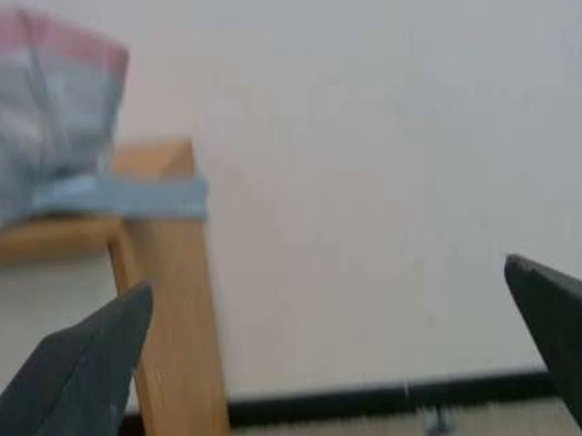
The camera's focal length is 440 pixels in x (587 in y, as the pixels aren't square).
Tell me the distance between the bag seen at <0, 128> and point <412, 352>. Report lengths in centimeters.

Approx. 73.4 cm

Estimate how far point <352, 395> lies from point <60, 56> in the physical scene. Report lengths in centimeters.

Approx. 68.4 cm

Camera distance of the bag seen at <0, 128>, in centimeters?

Approx. 40.6 cm

Compare point <352, 395> with point <2, 347>: which one is closer to the camera?

Point <2, 347>

What's the distance to point <470, 403> from the camera position, in centimeters?

Approx. 86.6 cm

Looking at this photo, what's the depth of point <446, 404>, in centimeters?

Approx. 86.7 cm

Point <60, 56> or point <246, 98>: which one is nearer the camera?

Point <60, 56>

Straight-line distance, point <470, 403> to point <446, 404>, in centimeters?

Approx. 4.9 cm

